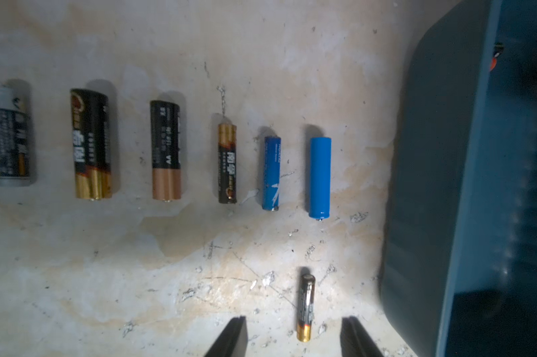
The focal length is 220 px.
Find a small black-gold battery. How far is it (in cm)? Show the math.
Location: (306, 304)
Edge pixels: (303, 342), (307, 272)
Span in pixels = sqrt((307 - 303)^2 + (342 - 272)^2) = 70 px
True span ≈ 4.6 cm
Distance = focal length * true span / span in pixels = 220 * 4.6 / 70 = 14.5 cm
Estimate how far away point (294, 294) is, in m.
0.160
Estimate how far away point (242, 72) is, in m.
0.134
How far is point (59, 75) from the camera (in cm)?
11.1
